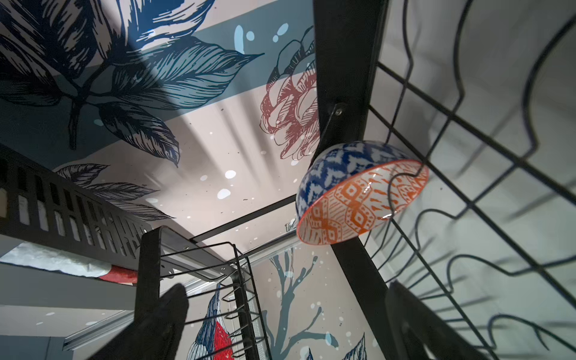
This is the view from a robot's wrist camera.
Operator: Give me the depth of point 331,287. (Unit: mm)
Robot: 654 mm
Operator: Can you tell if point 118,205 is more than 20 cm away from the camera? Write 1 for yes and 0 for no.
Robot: 1
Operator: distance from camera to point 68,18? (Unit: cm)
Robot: 19 cm
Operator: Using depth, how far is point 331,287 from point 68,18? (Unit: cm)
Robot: 75 cm
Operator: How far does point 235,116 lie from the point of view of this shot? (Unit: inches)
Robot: 13 in
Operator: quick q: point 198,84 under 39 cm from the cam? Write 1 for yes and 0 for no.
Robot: 1
